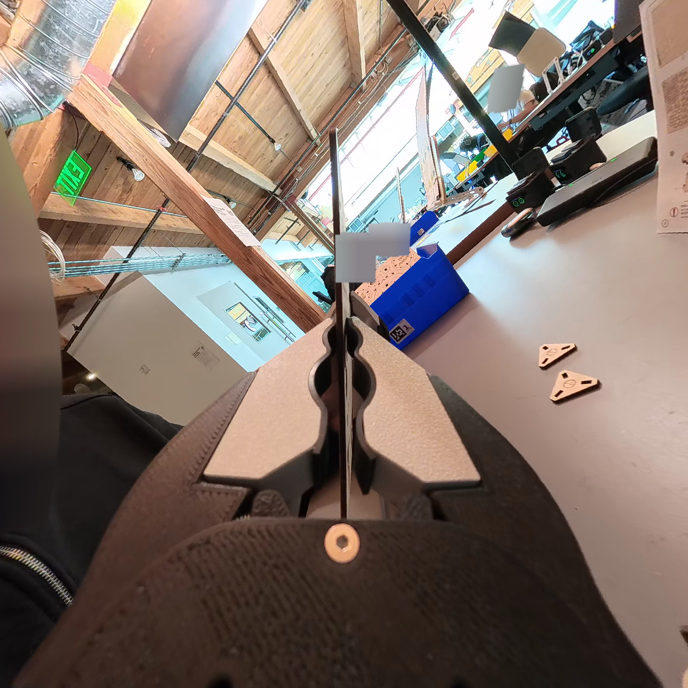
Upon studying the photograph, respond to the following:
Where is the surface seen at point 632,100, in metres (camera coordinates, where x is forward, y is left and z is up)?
(2.060, -2.057, 1.740)

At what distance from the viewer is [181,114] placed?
6.781 feet

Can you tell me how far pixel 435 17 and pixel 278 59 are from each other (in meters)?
3.011

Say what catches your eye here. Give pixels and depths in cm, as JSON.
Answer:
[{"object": "tabletop", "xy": [558, 297], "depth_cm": 29.4}]

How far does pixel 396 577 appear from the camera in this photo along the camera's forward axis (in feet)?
0.150

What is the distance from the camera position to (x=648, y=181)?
0.335 metres

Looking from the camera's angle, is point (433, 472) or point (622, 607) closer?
point (433, 472)

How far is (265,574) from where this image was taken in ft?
0.151

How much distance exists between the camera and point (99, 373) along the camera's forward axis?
4205mm

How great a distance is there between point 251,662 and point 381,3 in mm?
6626

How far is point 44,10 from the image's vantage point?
1.329 metres

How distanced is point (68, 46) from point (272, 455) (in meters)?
2.458

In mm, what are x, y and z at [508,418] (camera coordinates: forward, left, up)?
(224, -128, -58)

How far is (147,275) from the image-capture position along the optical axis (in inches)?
163.55

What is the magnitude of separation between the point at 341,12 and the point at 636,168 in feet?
18.090

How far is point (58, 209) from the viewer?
2672 mm

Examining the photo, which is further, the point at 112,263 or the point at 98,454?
the point at 112,263
